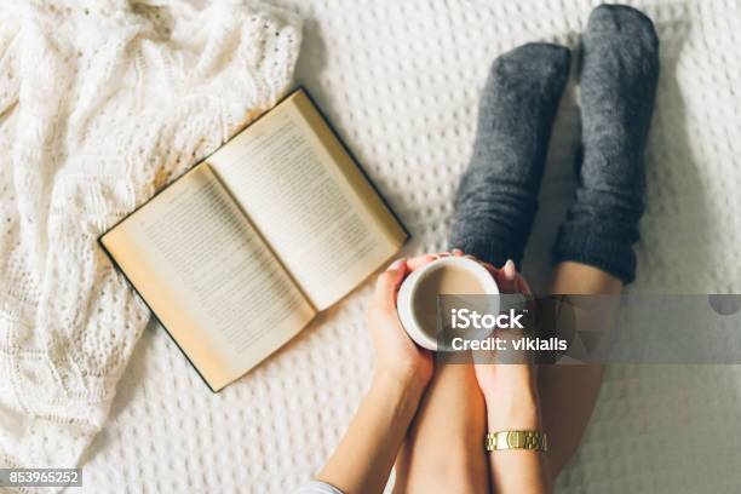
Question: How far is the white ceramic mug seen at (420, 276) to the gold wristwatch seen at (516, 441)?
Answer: Approximately 17.9 cm.

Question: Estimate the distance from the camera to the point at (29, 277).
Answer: It's roughly 110.3 cm from the lens.

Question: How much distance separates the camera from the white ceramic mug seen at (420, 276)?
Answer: 99.0 cm or so.

